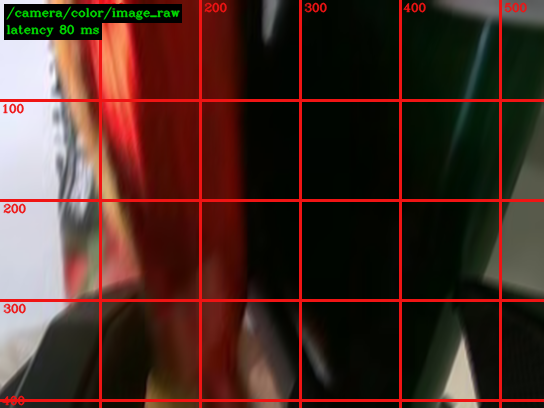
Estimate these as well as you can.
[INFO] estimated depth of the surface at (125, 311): 81 millimetres.
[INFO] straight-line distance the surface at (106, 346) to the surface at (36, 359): 8 millimetres.
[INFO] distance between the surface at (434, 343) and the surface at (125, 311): 48 millimetres.
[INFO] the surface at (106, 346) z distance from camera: 74 millimetres.
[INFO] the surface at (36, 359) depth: 71 millimetres.
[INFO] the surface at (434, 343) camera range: 98 millimetres.
